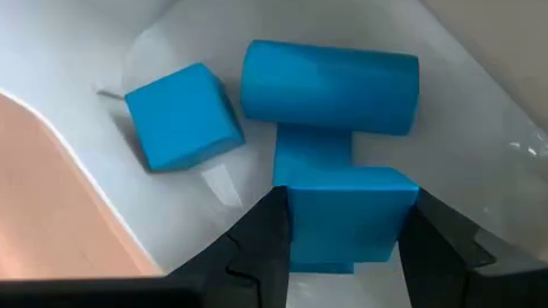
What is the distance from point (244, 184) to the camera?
0.157 metres

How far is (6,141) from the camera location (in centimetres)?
17.5

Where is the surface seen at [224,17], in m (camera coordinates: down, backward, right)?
(-0.059, -0.161, -0.021)

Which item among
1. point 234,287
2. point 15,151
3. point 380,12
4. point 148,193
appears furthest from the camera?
point 15,151

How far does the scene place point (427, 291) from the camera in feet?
0.248

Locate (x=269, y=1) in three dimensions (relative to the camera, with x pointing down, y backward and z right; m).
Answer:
(-0.066, -0.158, -0.002)

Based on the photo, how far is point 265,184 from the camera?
155 mm

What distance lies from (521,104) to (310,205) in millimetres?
101

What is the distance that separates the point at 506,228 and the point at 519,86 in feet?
0.181

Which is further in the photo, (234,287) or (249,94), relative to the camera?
(249,94)

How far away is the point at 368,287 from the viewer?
14.7cm

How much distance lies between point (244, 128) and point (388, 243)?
0.081m

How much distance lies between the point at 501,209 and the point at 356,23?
0.094 metres

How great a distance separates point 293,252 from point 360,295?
0.058 meters

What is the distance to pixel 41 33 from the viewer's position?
12.7cm

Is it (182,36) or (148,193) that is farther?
(182,36)

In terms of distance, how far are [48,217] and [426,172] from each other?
0.526ft

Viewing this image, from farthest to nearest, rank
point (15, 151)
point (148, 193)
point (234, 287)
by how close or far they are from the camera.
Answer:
point (15, 151), point (148, 193), point (234, 287)

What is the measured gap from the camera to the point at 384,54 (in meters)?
0.129

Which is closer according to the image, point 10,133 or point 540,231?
point 540,231

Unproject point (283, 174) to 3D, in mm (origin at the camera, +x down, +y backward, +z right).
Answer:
(7, -139, 4)

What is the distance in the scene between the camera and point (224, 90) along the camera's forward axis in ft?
0.503

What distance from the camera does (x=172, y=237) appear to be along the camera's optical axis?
0.120 meters
